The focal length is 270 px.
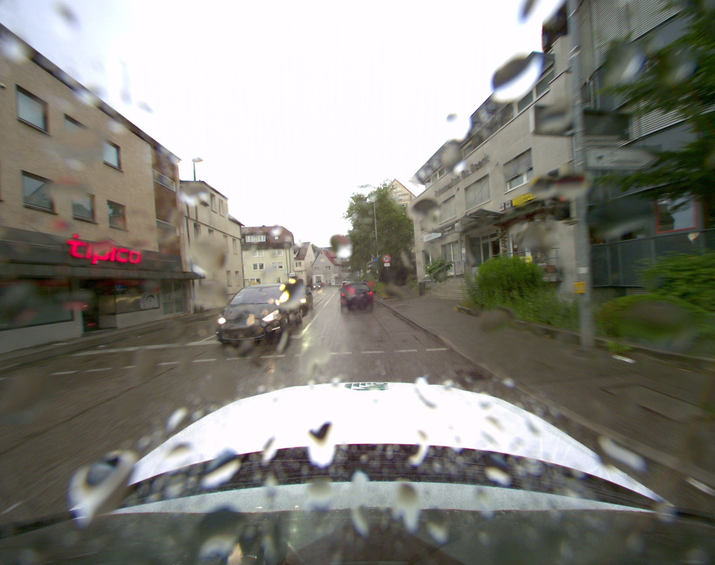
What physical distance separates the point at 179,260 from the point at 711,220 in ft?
69.9

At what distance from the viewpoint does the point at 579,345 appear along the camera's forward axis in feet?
15.7

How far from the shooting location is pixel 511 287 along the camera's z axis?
8854 mm

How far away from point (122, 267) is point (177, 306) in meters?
6.09

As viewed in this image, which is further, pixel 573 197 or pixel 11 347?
pixel 11 347

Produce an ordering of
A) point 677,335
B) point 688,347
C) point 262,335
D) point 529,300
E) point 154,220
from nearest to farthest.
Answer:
point 688,347 < point 677,335 < point 262,335 < point 529,300 < point 154,220

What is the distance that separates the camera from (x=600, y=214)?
11.0 meters

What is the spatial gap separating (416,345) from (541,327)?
2778 mm

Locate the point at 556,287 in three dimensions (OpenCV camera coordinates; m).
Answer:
(8.24, 0.28, 11.39)

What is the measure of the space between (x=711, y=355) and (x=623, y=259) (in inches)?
327

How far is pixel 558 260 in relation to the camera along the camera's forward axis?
11.2 m

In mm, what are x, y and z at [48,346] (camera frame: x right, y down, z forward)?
(-9862, 2033, 8395)

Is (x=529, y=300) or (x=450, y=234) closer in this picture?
(x=529, y=300)

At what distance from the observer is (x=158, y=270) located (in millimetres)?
12674

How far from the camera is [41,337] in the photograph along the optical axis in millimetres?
8575

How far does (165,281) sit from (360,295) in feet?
36.5

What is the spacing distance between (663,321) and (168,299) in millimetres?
19351

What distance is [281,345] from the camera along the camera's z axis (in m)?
6.81

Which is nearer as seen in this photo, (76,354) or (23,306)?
(76,354)

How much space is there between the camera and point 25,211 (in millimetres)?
8425

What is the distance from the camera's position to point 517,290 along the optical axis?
737cm

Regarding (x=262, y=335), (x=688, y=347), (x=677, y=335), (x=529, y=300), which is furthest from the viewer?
(x=529, y=300)

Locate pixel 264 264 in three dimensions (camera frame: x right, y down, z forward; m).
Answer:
(-19.90, -3.37, 54.23)
